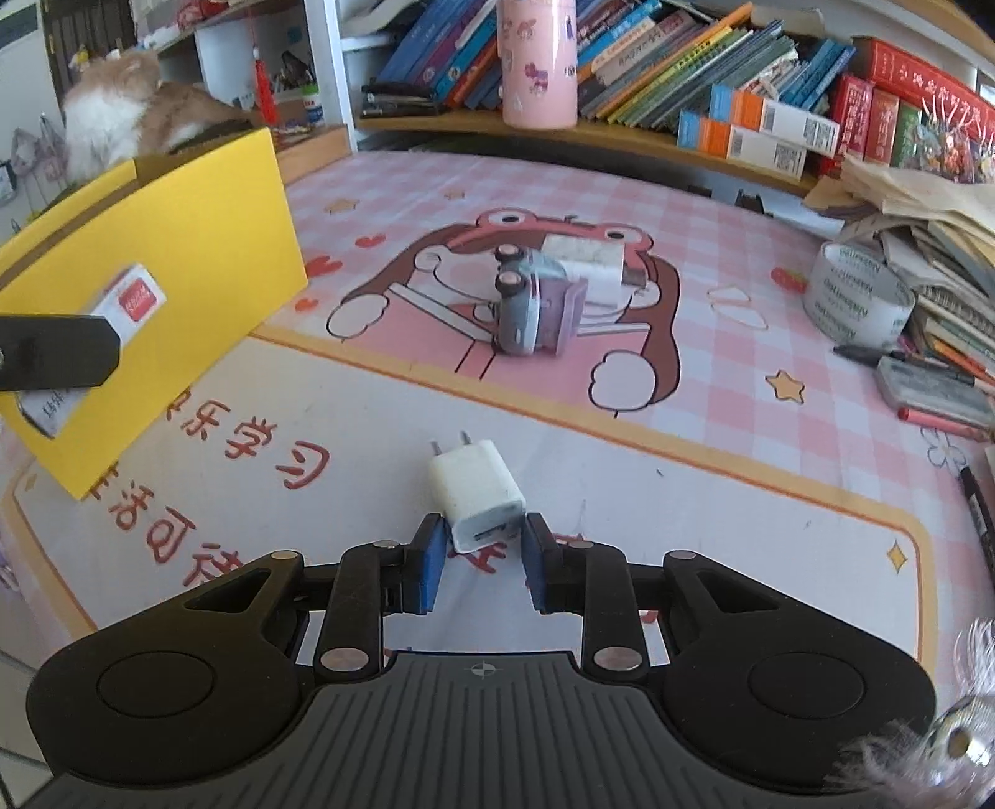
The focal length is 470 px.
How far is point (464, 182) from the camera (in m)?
0.428
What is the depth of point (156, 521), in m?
0.176
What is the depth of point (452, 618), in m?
0.148
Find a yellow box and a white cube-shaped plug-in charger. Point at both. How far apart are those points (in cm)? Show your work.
Yellow box: pixel (205, 217), depth ≈ 20.6 cm
White cube-shaped plug-in charger: pixel (482, 504), depth ≈ 13.4 cm
Difference in the image plane ≈ 20.2 cm
Depth difference = 20.6 − 13.4 = 7.2 cm
Total distance = √(difference in the image plane² + depth difference²) = √(20.2² + 7.2²) = 21.4 cm
